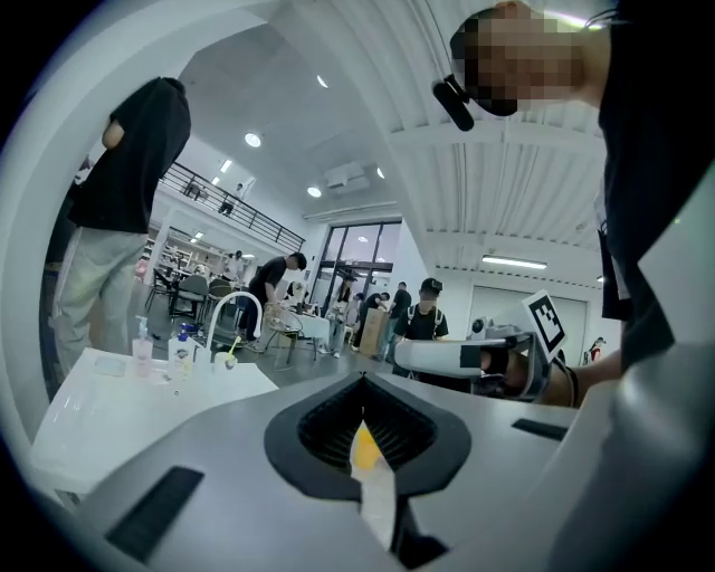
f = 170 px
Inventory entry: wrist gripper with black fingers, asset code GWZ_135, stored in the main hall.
Which one's nearer, point <235, 355> or point <312, 269>?
Answer: Point <235, 355>, by the look of it.
depth from camera for the curved tap at <216, 312>
Answer: It's roughly 1.6 feet from the lens.
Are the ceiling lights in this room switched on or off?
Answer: The ceiling lights are switched on.
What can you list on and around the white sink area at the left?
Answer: There is a curved white tap, a few bottles including a pink pump bottle, and a cup with something yellow sticking out of it.
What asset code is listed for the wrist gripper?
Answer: Asset code GWZ_135
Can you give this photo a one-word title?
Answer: Workshop
How far off is point <419, 263> from whoever took this picture?
Answer: Looks like 15.2 feet.
